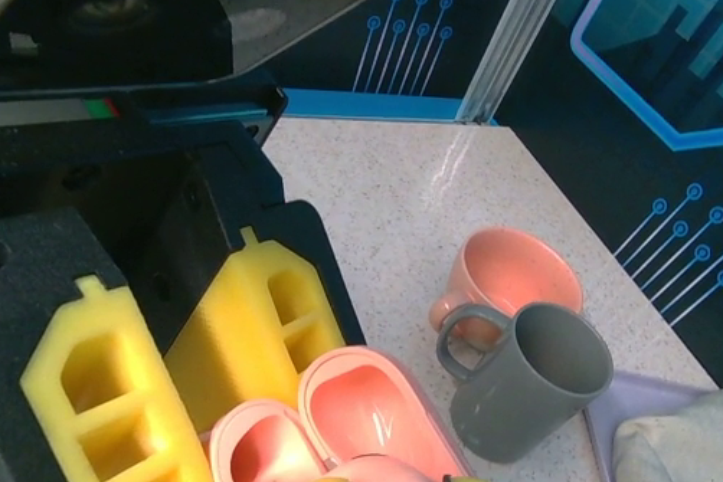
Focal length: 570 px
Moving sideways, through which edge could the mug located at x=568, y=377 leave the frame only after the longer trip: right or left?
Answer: left
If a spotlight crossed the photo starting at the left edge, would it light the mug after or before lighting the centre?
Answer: after
